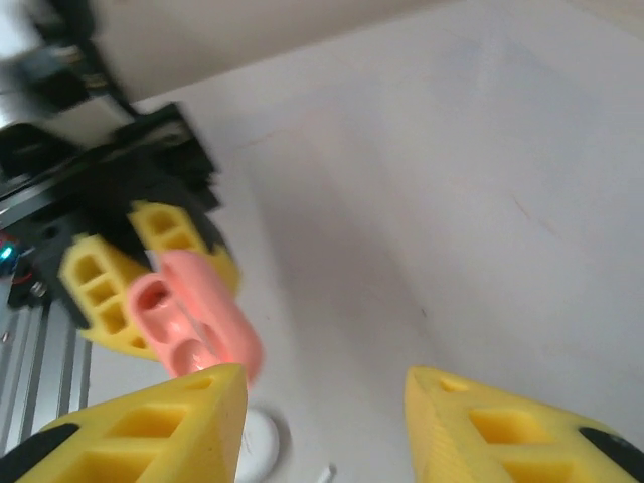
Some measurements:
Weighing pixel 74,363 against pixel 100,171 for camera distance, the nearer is pixel 100,171.
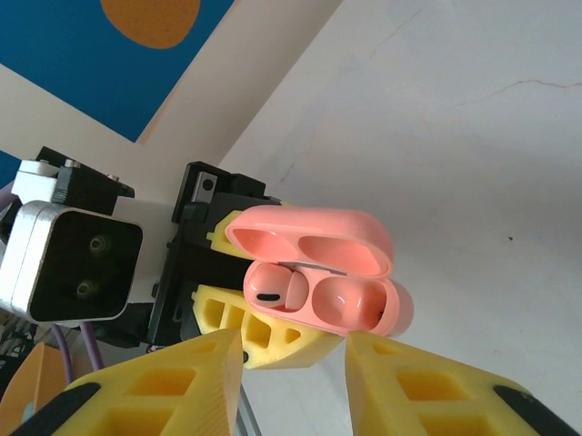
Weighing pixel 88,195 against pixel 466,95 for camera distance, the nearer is pixel 88,195.
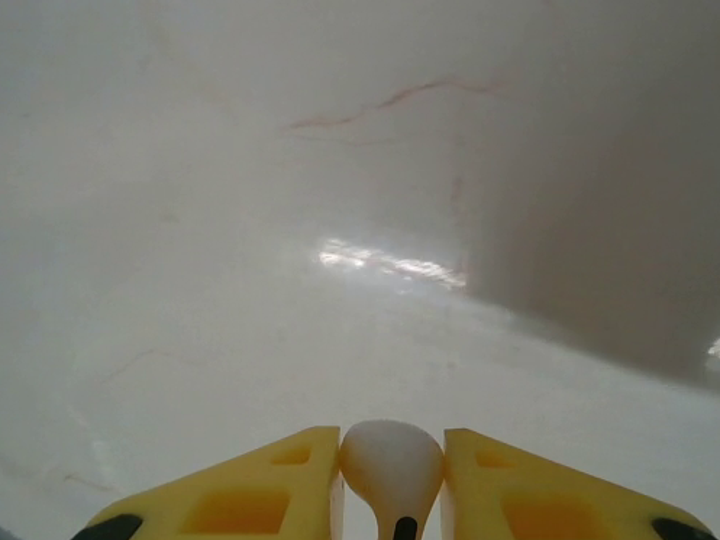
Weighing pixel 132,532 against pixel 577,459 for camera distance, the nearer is pixel 132,532.
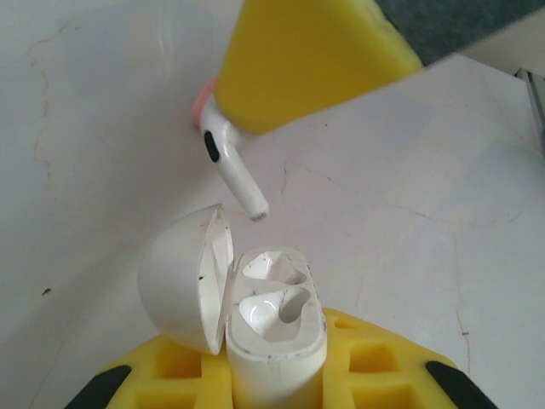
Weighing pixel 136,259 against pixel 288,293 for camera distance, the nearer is pixel 288,293.
